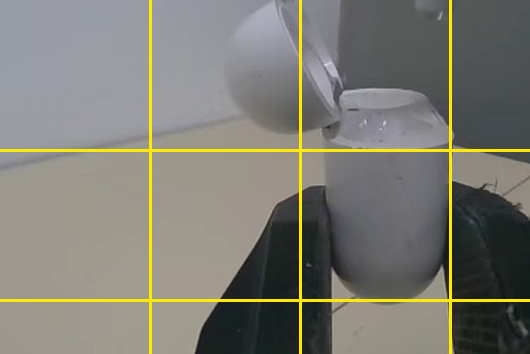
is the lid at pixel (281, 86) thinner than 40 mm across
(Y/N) Y
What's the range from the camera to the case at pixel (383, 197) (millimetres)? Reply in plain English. 81 mm or so.
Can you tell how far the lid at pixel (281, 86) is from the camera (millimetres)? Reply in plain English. The camera is 80 mm from the lid at pixel (281, 86).
